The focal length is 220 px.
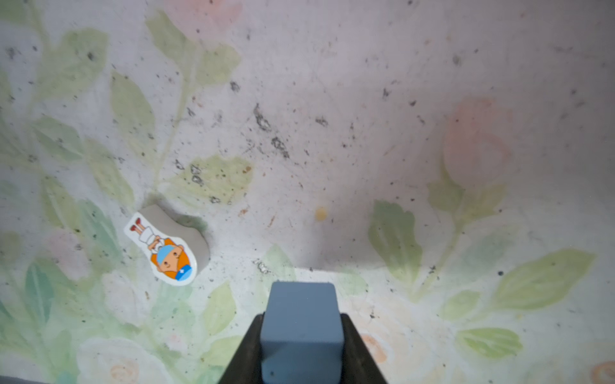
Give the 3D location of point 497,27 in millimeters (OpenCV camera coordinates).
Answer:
(90, -76, 99)

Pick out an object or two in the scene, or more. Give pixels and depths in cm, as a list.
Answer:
- light blue block (301, 299): 9.6 cm

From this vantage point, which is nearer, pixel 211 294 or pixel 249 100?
pixel 249 100

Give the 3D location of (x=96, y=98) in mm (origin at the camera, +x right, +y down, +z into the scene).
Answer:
(-121, -59, 128)

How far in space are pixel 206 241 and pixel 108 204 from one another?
7.0cm

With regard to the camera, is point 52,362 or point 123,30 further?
point 52,362

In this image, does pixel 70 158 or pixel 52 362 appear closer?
pixel 70 158

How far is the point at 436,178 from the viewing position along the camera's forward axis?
117mm

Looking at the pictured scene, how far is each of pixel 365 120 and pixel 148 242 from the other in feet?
0.463

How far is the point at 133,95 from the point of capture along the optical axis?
0.410ft

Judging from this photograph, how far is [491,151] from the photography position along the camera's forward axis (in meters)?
0.111

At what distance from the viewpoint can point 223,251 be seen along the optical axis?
0.467ft

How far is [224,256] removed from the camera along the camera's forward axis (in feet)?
0.470

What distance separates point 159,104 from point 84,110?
0.163ft

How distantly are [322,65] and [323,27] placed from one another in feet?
0.053

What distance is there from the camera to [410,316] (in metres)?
0.139

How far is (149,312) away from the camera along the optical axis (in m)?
0.162

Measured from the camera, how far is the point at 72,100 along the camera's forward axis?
0.426ft
